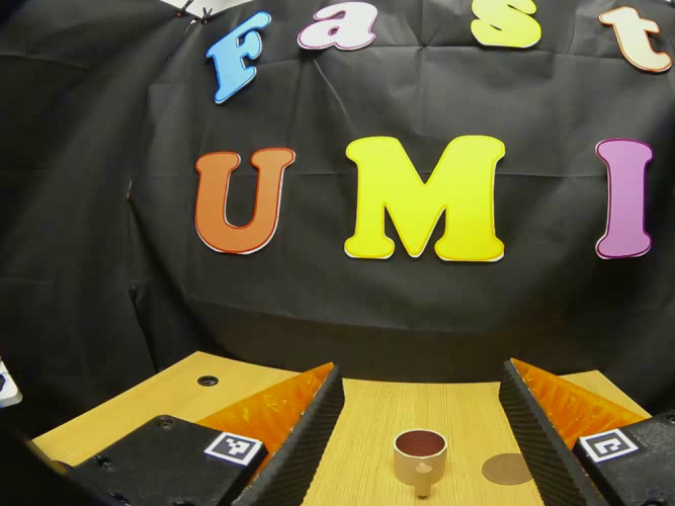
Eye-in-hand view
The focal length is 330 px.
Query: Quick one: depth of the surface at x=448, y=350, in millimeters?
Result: About 668 millimeters.
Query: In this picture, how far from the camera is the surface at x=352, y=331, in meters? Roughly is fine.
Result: Approximately 0.72 meters.
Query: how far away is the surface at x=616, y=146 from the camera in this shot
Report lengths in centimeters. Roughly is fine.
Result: The depth is 48 centimeters.
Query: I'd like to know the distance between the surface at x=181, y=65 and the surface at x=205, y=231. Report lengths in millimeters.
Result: I get 672 millimeters.
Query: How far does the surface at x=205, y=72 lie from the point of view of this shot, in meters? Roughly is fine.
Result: Roughly 0.81 meters from the viewpoint.
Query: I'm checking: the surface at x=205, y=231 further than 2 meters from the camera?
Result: no
